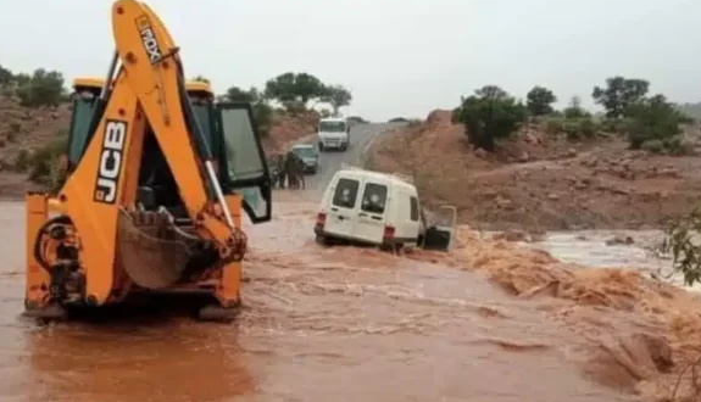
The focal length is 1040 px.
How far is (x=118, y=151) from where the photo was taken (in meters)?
9.72

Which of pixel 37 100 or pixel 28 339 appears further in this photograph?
pixel 37 100

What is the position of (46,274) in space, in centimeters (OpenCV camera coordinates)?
(-295, 72, 1009)

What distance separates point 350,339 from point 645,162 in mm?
37425

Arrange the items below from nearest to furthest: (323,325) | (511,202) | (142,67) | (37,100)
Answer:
(142,67)
(323,325)
(511,202)
(37,100)

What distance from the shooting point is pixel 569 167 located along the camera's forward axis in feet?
146

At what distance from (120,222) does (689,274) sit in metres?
4.90

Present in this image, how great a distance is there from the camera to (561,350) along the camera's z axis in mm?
10848

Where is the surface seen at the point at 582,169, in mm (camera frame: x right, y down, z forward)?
(9637, -1291, 43690)

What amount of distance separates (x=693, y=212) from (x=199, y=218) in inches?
169

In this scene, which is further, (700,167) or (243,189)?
(700,167)

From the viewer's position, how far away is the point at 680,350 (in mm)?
11971

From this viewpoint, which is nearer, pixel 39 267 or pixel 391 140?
pixel 39 267

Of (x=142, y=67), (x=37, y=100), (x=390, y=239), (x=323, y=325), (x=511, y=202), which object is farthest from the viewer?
(x=37, y=100)

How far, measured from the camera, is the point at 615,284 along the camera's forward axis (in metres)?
17.4

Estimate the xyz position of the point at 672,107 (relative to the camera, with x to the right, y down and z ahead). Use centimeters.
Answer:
(1849, -536, 6049)

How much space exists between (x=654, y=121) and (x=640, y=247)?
27.9 meters

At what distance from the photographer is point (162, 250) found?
924 cm

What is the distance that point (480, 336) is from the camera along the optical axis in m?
11.5

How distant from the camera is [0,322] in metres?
11.2

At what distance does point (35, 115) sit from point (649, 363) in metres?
47.2

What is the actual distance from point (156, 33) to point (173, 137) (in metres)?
1.01

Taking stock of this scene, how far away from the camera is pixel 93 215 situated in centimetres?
963
